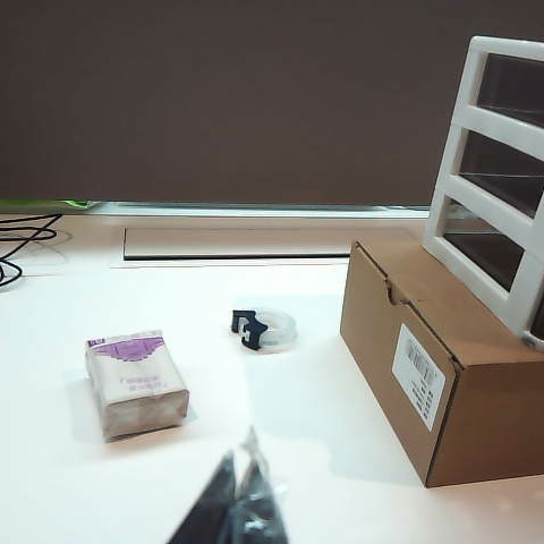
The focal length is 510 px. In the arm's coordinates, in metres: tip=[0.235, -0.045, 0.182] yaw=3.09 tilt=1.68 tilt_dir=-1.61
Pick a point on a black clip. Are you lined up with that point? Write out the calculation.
Black clip: pixel (262, 328)
Going straight down, the gripper lands: below the image
Offset right in the image ~ -0.008 m
Offset up in the image ~ 0.306 m
Image right, in the arm's axes = (cos(yaw), sin(yaw)) = (cos(3.09), sin(3.09)) = (-0.999, 0.052)
Image up, in the arm's axes = (-sin(yaw), cos(yaw)) = (-0.052, -0.999)
Move = offset right * image right + offset up * image up = -0.008 * (-0.999, 0.052) + 0.306 * (-0.052, -0.999) = (-0.008, -0.306) m
Target = tip + move = (0.235, -0.045) + (-0.008, -0.306) = (0.227, -0.351) m
Distance to move = sqrt((-0.008)**2 + (-0.306)**2) = 0.306 m
Lined up (within 0.02 m)? 0.306 >= 0.02, so no
